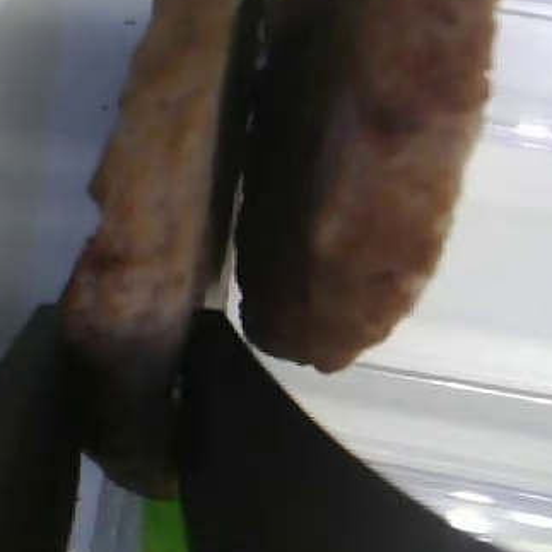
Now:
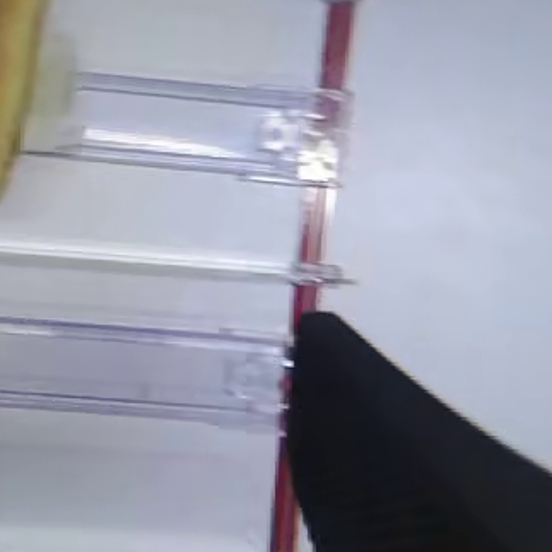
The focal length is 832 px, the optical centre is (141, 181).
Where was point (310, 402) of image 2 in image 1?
on the gripper
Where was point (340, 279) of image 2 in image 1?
out of view
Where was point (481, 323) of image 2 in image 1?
out of view
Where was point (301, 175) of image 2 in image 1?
out of view
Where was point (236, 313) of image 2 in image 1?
out of view
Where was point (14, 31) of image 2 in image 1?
out of view
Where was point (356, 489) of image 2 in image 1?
on the gripper
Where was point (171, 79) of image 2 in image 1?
out of view
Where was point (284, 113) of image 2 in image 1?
out of view
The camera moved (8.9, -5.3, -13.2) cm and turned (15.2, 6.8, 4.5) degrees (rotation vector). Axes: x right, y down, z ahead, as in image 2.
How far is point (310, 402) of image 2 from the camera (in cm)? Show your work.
In image 1: it moves with the camera, so can't triangulate
Estimated depth ~ 10.9 cm
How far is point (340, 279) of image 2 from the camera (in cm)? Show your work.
In image 1: out of view, so can't triangulate
Estimated depth ~ 33.3 cm
